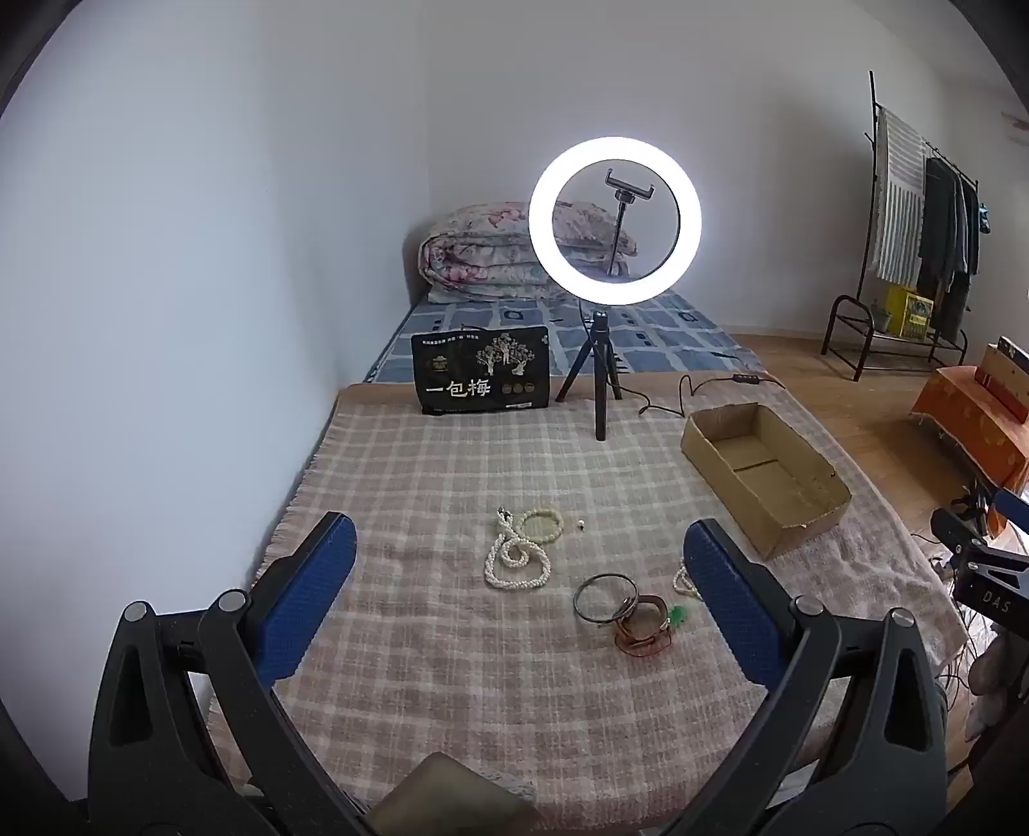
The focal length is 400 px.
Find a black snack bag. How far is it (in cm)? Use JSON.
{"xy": [462, 370], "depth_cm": 67.8}
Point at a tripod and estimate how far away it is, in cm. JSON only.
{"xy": [598, 335], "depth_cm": 62.7}
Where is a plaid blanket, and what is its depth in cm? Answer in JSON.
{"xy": [423, 660], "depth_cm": 32.8}
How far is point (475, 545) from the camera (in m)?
0.46
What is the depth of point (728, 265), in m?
1.74
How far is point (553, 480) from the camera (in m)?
0.56
